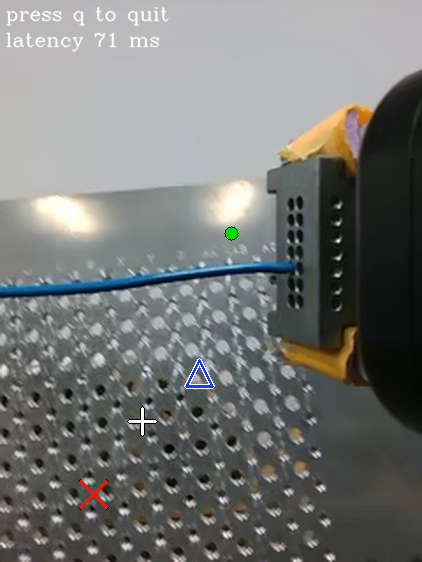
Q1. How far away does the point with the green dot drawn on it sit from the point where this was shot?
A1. 35.6 centimeters

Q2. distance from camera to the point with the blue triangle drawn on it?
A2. 34.2 centimeters

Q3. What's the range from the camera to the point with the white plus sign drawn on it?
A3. 33.8 centimeters

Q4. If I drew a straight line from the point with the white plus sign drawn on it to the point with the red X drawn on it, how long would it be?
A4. 5.1 centimeters

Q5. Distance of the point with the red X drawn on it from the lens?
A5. 33.2 centimeters

